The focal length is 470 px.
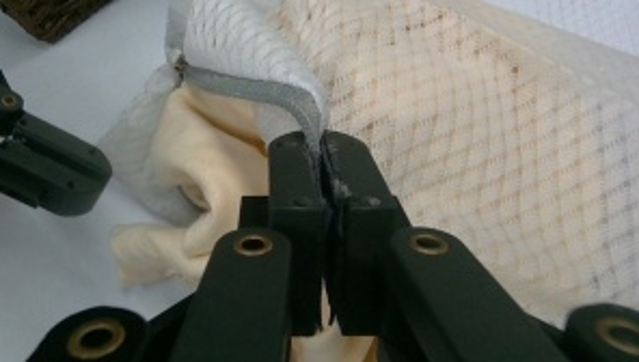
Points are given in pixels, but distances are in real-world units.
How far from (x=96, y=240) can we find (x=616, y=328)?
0.773ft

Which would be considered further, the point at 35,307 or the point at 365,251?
the point at 35,307

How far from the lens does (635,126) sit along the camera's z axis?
17.3cm

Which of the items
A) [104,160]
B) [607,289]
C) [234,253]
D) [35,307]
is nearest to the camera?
[234,253]

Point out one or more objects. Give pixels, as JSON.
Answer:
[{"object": "white mesh laundry bag", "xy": [523, 104]}, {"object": "peach cotton garment", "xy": [186, 166]}]

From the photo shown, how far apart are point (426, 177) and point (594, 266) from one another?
0.064 metres

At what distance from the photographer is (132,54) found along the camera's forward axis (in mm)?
294

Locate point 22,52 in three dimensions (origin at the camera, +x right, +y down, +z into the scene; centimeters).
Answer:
(-20.9, -9.0, 30.9)

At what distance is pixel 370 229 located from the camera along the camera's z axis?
0.081 metres

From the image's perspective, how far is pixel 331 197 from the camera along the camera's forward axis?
90 mm

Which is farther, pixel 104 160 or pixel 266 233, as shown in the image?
pixel 104 160

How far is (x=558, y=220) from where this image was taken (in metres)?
0.171

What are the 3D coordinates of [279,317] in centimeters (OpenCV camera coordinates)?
(-0.5, 1.7, 5.9)

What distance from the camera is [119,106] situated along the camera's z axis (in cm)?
27.7

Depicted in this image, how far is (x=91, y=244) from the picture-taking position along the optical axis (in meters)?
0.239

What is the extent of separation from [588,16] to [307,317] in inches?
10.13

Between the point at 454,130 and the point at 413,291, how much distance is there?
0.376 ft

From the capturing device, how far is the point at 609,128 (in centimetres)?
17.4
